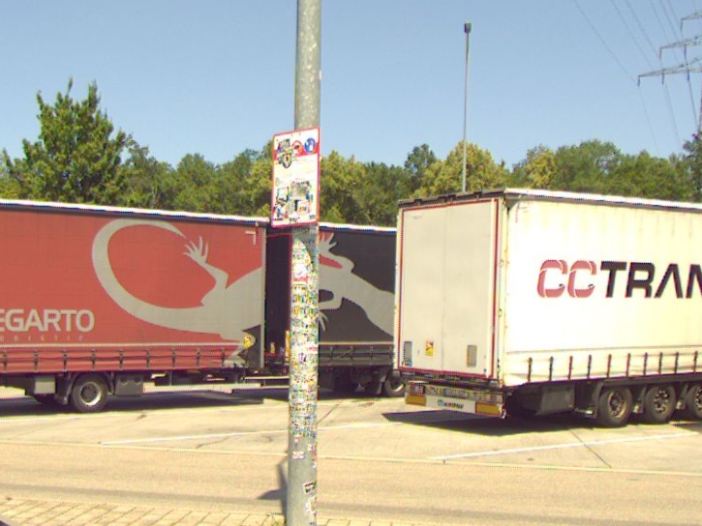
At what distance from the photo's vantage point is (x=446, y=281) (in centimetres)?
1738

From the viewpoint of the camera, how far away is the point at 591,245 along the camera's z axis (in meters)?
18.1

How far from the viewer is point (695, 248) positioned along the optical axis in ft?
66.0

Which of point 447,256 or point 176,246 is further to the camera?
point 176,246

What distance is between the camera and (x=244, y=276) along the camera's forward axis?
2087 centimetres

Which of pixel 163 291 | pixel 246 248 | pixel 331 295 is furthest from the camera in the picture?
pixel 331 295

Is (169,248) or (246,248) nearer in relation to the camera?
(169,248)

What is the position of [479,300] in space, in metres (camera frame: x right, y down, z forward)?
(2.08, 0.64, 16.75)

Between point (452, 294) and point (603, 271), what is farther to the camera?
point (603, 271)

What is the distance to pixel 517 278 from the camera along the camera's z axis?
16.8 metres

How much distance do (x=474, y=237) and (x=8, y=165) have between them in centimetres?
3293

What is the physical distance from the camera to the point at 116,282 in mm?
18818

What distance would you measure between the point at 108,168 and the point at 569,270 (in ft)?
102

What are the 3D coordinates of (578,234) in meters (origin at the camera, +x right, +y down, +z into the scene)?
(3.86, -0.43, 17.85)

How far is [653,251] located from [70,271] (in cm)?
1106

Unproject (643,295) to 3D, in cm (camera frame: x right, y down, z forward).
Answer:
(530, 63, 1910)

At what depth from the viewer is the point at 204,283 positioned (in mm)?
20285

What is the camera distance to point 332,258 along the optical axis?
73.8 ft

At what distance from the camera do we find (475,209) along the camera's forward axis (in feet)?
55.4

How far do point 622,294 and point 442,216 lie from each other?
12.5ft

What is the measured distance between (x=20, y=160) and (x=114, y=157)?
485 cm

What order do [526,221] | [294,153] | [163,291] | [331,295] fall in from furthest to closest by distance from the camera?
1. [331,295]
2. [163,291]
3. [526,221]
4. [294,153]

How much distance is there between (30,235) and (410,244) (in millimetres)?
7151
